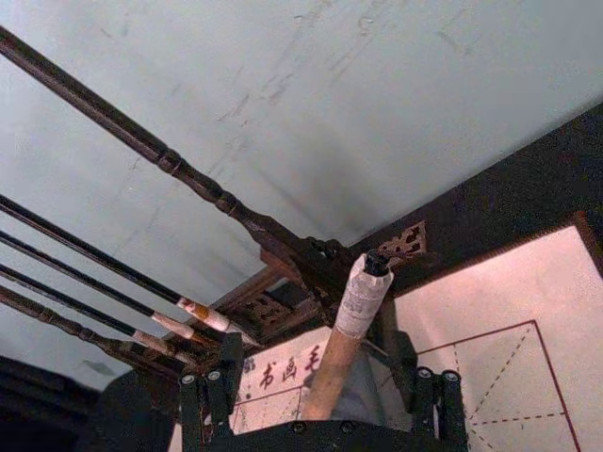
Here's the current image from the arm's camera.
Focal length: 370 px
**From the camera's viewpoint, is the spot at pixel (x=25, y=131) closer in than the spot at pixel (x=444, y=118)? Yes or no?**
No

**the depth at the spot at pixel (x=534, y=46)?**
245 mm

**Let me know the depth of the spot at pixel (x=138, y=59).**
287 mm

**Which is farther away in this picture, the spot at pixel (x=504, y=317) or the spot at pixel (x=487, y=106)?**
The spot at pixel (x=487, y=106)

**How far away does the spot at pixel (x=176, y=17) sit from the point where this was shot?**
260 mm

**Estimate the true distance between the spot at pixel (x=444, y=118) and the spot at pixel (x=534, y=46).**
71 mm

